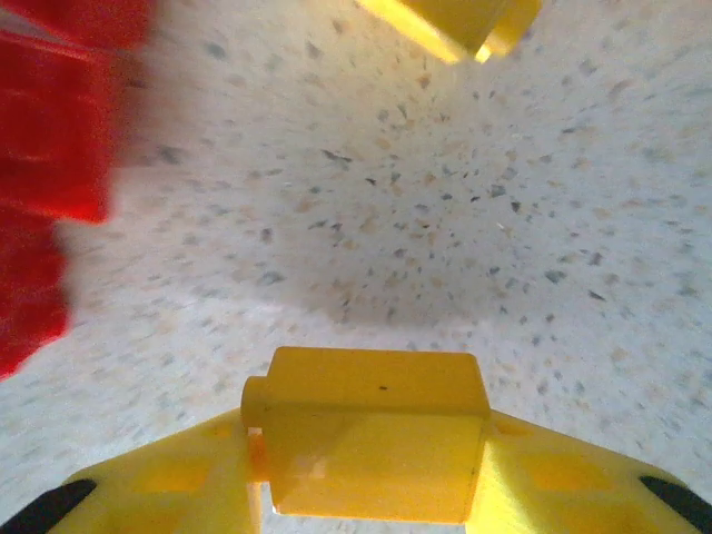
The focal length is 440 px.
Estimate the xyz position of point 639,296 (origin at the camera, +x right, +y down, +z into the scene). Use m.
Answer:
(0.070, 0.006, 0.107)

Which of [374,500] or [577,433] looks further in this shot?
[577,433]

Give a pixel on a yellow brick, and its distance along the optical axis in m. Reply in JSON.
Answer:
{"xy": [373, 418], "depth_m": 0.075}

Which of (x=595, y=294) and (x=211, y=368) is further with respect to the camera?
(x=211, y=368)

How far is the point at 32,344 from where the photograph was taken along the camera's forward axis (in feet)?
0.366

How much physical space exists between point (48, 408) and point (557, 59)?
0.175 meters

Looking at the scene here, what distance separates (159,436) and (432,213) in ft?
0.374

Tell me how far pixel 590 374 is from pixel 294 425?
84mm

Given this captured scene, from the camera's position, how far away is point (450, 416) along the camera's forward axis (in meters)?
0.075

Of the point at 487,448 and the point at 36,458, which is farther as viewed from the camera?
the point at 36,458

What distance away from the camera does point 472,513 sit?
0.080 meters

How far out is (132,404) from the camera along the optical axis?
0.137m

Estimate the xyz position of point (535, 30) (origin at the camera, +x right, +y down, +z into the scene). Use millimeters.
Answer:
(35, -48, 85)

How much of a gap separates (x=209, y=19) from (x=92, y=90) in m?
0.029

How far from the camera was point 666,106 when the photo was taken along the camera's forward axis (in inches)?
3.49

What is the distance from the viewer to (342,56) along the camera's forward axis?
90 mm

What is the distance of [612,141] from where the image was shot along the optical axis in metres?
0.092

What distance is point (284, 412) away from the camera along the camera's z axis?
3.05 inches
